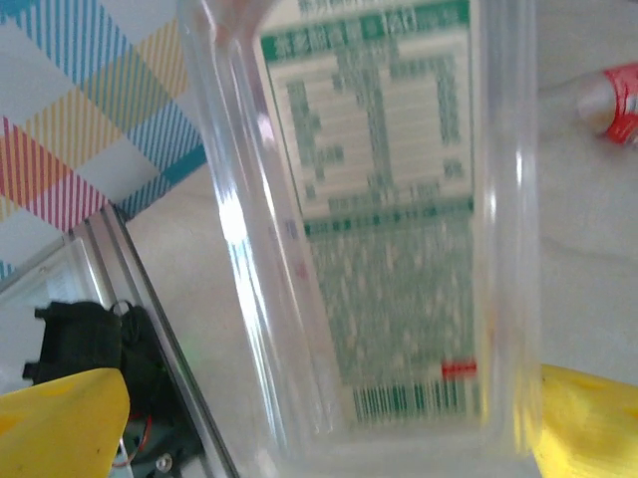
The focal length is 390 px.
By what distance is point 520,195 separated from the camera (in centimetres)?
40.4

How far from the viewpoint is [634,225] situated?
0.357 m

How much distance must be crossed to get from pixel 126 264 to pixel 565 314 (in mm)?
517

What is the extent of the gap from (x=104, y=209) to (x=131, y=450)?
37.4 cm

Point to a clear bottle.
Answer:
(399,229)

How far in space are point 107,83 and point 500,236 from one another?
51.2 cm

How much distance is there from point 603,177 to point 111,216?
63.6 centimetres

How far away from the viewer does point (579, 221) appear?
1.228ft

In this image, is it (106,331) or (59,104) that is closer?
(106,331)

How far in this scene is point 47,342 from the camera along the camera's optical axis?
30.9 centimetres

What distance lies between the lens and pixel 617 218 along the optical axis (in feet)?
1.196

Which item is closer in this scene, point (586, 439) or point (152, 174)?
point (586, 439)

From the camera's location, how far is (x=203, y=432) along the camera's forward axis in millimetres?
384

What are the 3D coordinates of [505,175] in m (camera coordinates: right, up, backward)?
(0.205, 0.069, -0.417)

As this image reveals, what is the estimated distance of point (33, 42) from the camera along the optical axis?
440 millimetres

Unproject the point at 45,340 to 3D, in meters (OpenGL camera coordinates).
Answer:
(-0.215, -0.080, -0.310)

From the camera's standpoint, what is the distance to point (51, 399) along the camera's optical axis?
0.244 feet

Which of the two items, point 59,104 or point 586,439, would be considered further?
point 59,104
